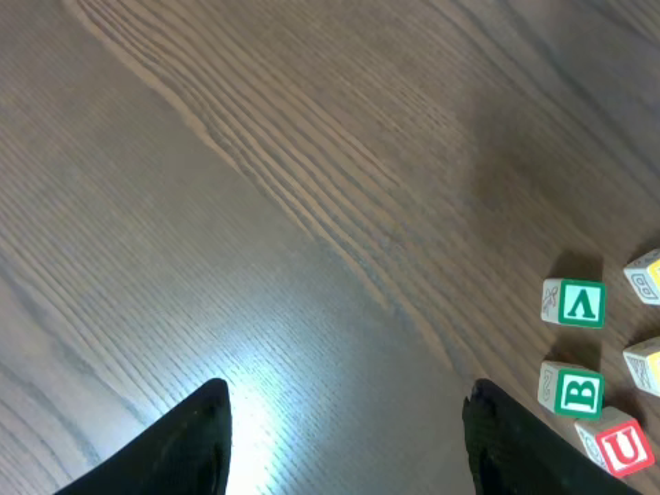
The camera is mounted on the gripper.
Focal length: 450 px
Looking through the camera, the point at (384,50) is about 13.7 inches away.
Looking through the camera, the point at (470,294) is about 12.9 inches away.
Looking through the camera, the point at (235,459) is about 13.2 inches away.
